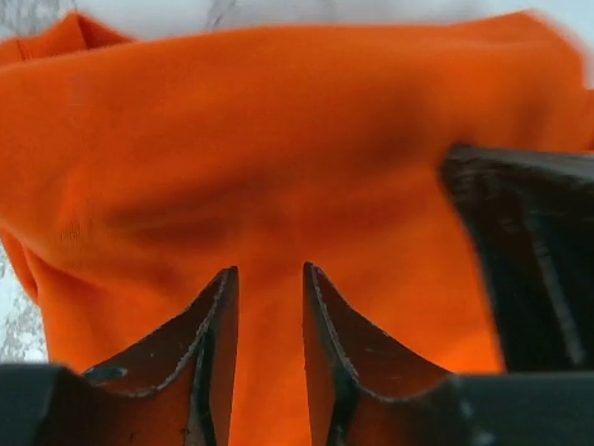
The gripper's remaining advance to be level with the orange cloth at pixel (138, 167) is 0.5 inches.
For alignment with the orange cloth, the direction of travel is left.
